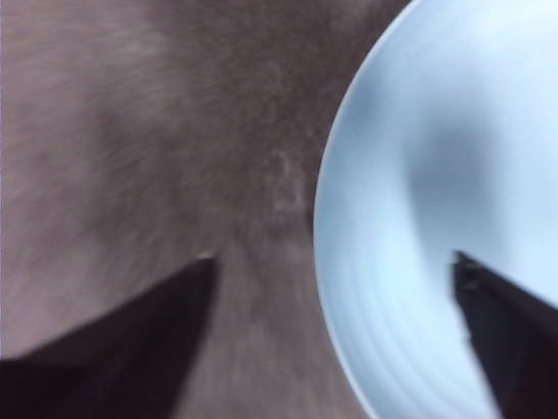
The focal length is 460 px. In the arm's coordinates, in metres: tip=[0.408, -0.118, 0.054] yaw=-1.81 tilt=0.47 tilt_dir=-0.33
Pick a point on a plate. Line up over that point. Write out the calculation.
Plate: at (492, 137)
Spot straight below the gripper: (331, 262)
Offset right in the image ≈ 0.061 m
Offset up in the image ≈ 0.045 m
Image right, in the arm's axes = (cos(yaw), sin(yaw)) = (cos(-1.81), sin(-1.81)) = (-0.237, -0.972)
Image up, in the arm's axes = (-sin(yaw), cos(yaw)) = (0.972, -0.237)
Move = offset right × image right + offset up × image up = 0.061 × (-0.237, -0.972) + 0.045 × (0.972, -0.237) = (0.029, -0.070) m
New position = tip + move = (0.408, -0.118) + (0.029, -0.070) = (0.437, -0.188) m
Distance to move = √(0.029² + (-0.070)²) = 0.076 m
Lined up before the move (within 0.02 m)? 0.076 ≥ 0.02, so no
